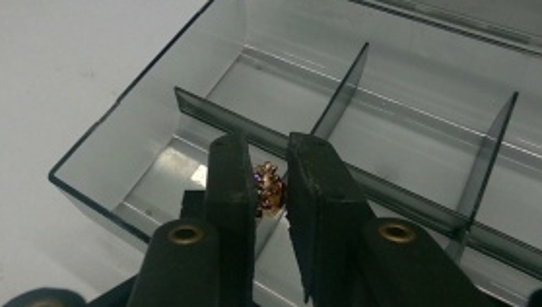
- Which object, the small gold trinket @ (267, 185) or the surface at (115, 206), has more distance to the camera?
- The surface at (115, 206) lies farther out.
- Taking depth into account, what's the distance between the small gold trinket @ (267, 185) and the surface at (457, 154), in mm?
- Straight line: 111mm.
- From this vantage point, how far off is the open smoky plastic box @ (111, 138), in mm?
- Roughly 147mm.
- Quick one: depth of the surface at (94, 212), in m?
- 0.130m.
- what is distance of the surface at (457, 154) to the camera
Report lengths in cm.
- Depth: 17.8cm.
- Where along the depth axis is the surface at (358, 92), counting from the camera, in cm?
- I'd say 19.4cm.
